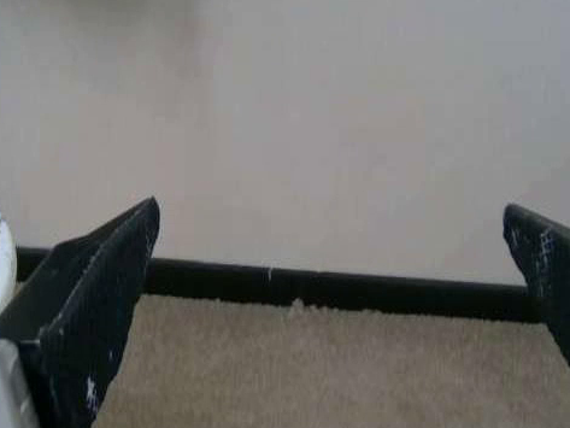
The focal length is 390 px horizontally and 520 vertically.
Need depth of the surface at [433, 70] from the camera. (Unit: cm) Its depth is about 48.7 centimeters.
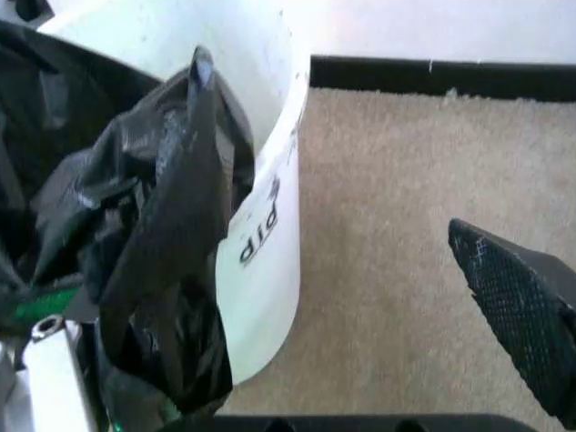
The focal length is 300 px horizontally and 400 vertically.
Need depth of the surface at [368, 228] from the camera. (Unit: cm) Its depth is about 43.5 centimeters.
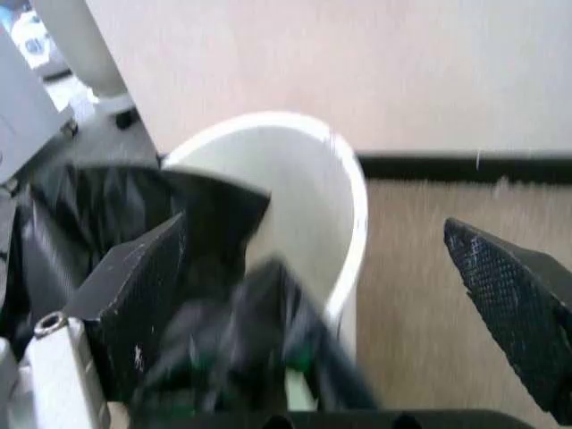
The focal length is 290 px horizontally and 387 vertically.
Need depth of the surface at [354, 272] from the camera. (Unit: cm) Its depth is about 19.8 centimeters.
